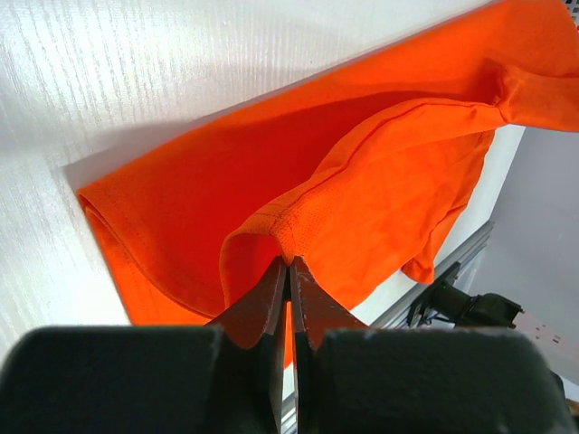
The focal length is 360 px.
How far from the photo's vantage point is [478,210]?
2.416 ft

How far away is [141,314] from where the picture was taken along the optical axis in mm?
219

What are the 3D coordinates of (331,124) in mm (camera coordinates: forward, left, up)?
(262, -30, 73)

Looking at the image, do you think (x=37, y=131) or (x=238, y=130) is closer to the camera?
(x=37, y=131)

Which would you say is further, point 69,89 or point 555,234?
point 555,234

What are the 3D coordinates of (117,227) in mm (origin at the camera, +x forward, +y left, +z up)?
(175, 86, -2)

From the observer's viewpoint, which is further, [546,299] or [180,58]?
[546,299]

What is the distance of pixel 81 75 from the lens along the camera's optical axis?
148 millimetres

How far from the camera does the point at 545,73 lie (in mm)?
405

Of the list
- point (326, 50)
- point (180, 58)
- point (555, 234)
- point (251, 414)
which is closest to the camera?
point (251, 414)

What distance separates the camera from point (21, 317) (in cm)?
17.3

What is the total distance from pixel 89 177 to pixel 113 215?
0.02 metres

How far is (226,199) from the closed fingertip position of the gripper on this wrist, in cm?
8.5

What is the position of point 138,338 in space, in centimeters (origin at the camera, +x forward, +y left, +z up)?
(3.3, 1.4, -1.1)

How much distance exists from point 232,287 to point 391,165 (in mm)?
265

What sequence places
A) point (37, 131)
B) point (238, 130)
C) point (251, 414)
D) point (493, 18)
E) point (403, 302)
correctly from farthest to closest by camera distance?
point (403, 302) → point (493, 18) → point (238, 130) → point (37, 131) → point (251, 414)

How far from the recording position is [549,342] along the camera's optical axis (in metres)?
0.60

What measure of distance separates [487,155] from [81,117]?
63.5 cm

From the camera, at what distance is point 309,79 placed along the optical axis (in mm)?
240

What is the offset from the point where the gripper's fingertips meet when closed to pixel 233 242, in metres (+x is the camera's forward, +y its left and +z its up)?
(0.001, 0.023, 0.009)

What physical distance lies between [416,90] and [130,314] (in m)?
0.30

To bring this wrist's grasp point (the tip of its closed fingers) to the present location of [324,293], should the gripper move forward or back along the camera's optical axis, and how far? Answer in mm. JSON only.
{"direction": "back", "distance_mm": 49}

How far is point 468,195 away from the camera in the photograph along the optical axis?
579 millimetres

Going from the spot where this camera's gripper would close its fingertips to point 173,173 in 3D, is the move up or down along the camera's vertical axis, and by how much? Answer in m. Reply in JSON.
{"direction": "up", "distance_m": 0.044}

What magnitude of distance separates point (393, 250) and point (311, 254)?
165mm

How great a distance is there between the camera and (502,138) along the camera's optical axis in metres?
0.64

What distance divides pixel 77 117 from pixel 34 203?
0.04 m
